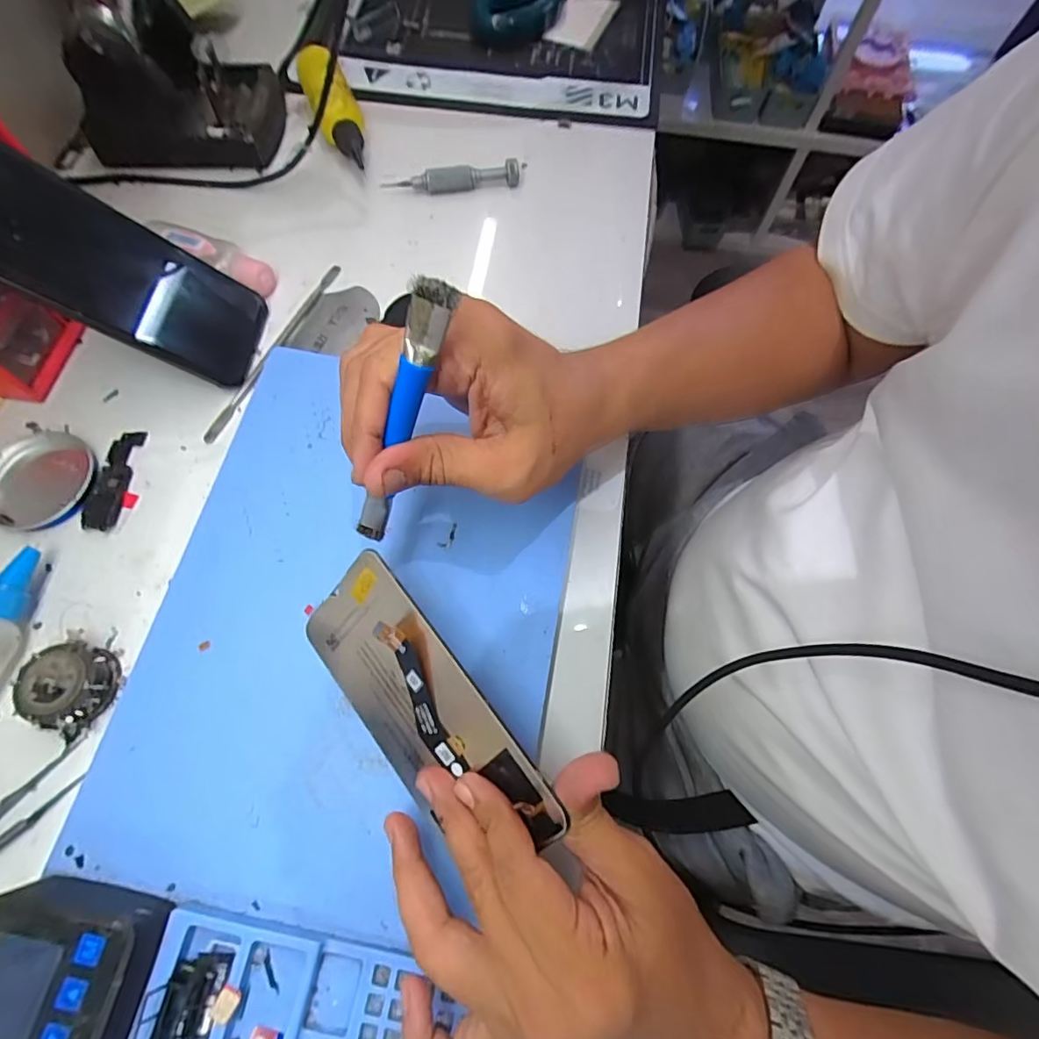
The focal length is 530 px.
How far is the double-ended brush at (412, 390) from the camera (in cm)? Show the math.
Edge pixels: (439, 280), (358, 533)
Real size parallel to the image plane: about 11.5 cm
Size in the image = sqrt((439 - 358)^2 + (533 - 280)^2) = 266 px
Distance = focal length * real size / size in the image = 530 * 11.5 / 266 = 22.9 cm
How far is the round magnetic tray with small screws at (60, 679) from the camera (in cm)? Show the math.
Edge pixels: (12, 685), (120, 685)
Real size parallel to the image plane: about 5.7 cm
Size in the image = 120 - 12 = 108 px
Distance = focal length * real size / size in the image = 530 * 5.7 / 108 = 28.0 cm
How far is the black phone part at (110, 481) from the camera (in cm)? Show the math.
Edge pixels: (138, 431), (92, 530)
Real size parallel to the image plane: about 6.9 cm
Size in the image = sqrt((138 - 92)^2 + (530 - 431)^2) = 109 px
Distance = focal length * real size / size in the image = 530 * 6.9 / 109 = 33.6 cm
